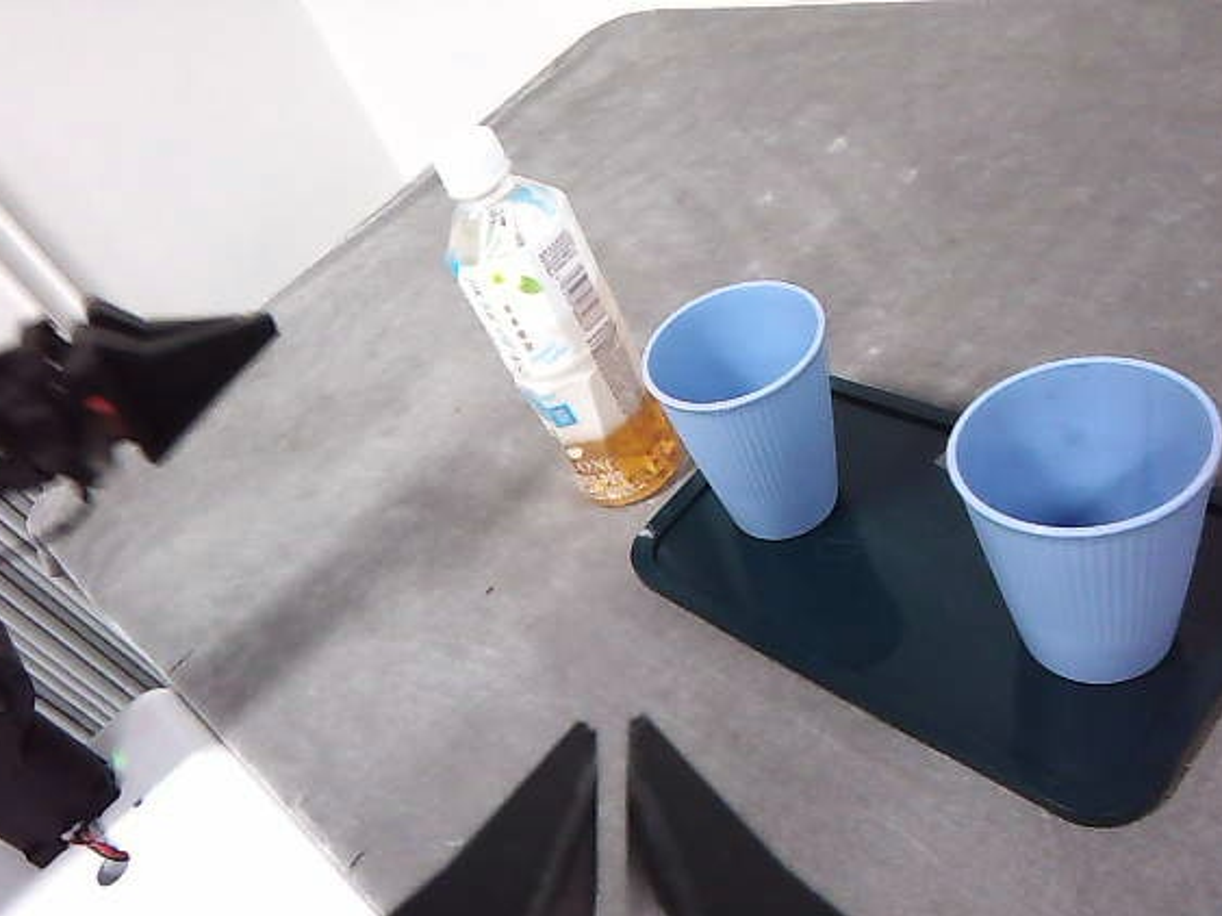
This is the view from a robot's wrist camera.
how far away is the pale bottle near (548,328) from the tray near (873,630)
roughly 21.0 cm
The length of the pale bottle is what?
roughly 20.9 cm
The pale bottle width?
roughly 6.6 cm
